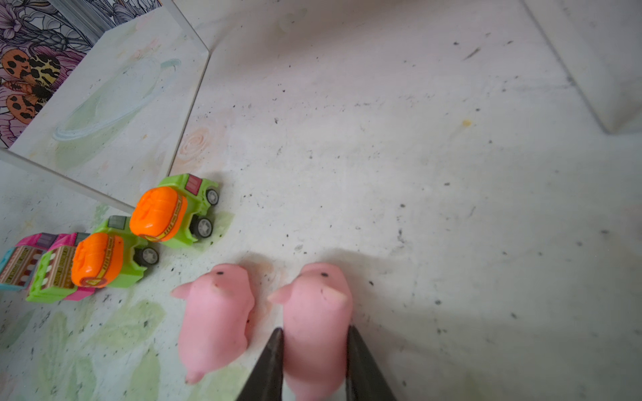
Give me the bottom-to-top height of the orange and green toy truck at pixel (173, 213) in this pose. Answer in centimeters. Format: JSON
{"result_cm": 3.8}

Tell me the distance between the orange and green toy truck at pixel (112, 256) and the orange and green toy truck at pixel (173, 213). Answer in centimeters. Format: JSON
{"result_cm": 4.9}

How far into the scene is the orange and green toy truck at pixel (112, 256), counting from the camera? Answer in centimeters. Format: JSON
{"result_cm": 13.8}

